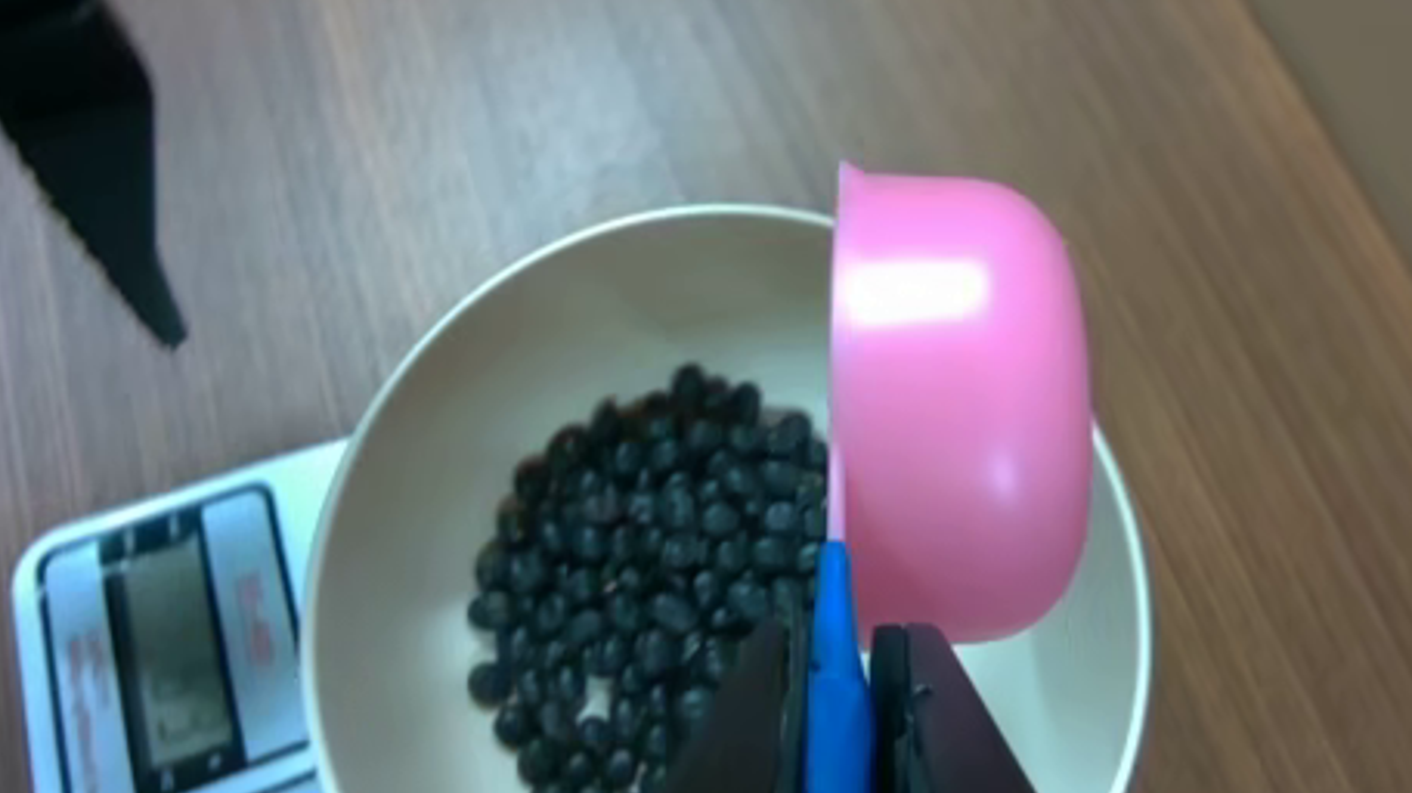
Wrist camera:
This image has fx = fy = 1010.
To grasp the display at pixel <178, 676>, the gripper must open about 18 millimetres.
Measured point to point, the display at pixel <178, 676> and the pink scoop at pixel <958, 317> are 229 millimetres apart.
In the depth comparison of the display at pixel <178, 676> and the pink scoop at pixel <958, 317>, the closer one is the pink scoop.
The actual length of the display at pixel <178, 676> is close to 50 millimetres.
